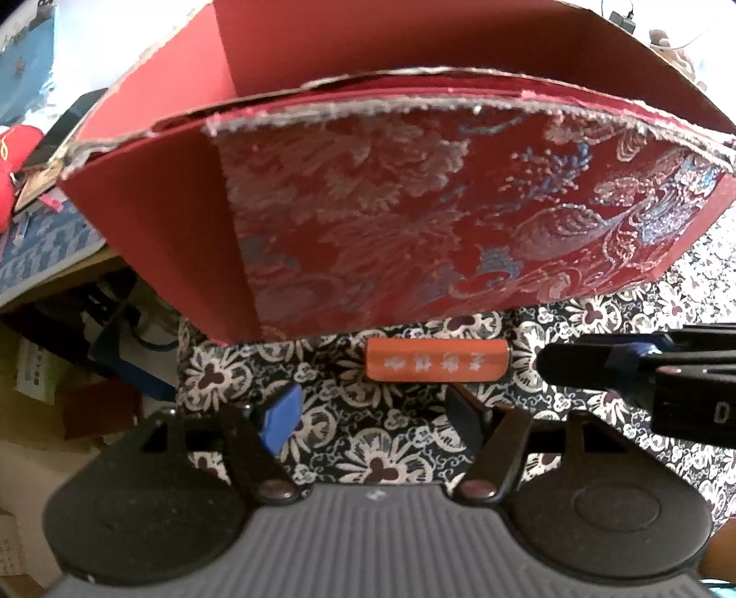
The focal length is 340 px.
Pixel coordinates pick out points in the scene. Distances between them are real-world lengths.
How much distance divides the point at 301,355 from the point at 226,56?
0.217 meters

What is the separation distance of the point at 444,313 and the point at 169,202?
0.128m

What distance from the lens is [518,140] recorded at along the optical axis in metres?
0.072

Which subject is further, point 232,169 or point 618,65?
point 618,65

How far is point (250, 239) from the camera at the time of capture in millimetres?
93

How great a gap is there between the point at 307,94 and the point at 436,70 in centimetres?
2.9

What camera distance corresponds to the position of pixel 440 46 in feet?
0.656

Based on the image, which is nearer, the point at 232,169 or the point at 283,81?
the point at 232,169

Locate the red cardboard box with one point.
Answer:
[413, 206]

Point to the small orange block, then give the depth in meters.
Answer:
(436, 360), 0.155 meters

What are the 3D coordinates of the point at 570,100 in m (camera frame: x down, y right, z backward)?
(-0.050, 0.047, -0.063)

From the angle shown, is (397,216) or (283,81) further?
(283,81)

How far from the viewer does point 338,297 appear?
134 mm

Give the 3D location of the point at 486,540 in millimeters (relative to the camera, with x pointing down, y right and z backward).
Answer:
(38, 18, -44)

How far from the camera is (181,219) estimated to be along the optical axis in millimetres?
82

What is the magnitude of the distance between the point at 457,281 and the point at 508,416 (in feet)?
0.205

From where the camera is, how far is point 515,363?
6.53 inches

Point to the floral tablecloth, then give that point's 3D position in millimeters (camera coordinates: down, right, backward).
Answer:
[368,441], at (63, -5, -150)

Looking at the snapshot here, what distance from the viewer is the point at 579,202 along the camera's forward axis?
9.7 cm

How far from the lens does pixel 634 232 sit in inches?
4.67
